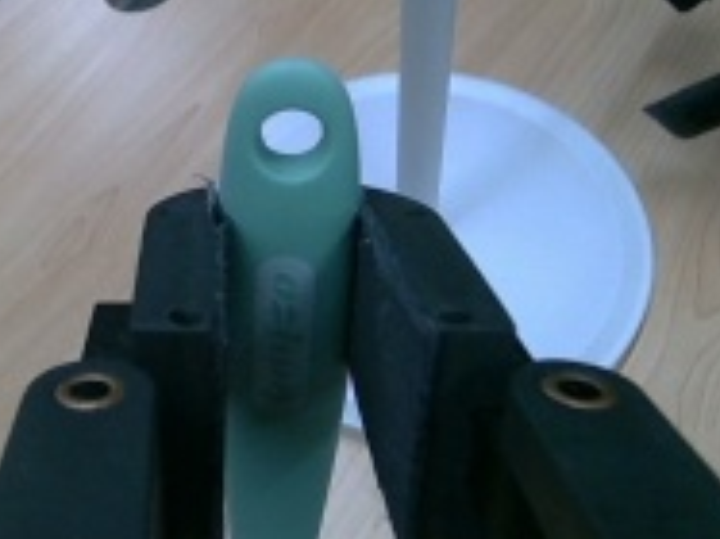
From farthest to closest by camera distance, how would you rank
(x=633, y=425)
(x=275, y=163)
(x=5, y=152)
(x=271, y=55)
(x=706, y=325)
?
(x=271, y=55) → (x=5, y=152) → (x=706, y=325) → (x=275, y=163) → (x=633, y=425)

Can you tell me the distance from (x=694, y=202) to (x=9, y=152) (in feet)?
1.18

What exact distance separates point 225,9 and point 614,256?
0.901ft

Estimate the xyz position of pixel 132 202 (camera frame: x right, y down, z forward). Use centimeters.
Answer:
(-12.3, -3.6, 43.8)

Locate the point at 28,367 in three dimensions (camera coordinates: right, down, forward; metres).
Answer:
(-0.160, 0.048, 0.388)

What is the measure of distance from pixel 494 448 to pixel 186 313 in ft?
0.10

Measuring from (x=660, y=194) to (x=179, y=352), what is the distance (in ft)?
1.29

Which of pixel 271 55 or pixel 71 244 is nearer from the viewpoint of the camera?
pixel 71 244

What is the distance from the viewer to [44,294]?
16.11 inches

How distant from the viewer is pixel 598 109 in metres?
0.46

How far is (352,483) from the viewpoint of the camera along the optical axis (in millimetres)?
363

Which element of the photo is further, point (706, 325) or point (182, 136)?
point (182, 136)

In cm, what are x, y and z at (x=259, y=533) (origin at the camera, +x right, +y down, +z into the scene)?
(-1.8, 4.6, 14.8)

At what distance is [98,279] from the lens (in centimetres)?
41.3

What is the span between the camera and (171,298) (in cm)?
8.0

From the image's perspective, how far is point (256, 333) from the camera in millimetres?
112

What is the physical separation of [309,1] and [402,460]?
0.47m

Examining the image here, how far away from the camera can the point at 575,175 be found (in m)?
0.43

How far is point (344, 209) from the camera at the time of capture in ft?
0.33

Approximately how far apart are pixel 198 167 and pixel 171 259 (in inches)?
14.68

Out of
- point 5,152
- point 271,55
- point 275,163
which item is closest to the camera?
point 275,163

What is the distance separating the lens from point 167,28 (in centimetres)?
50.7
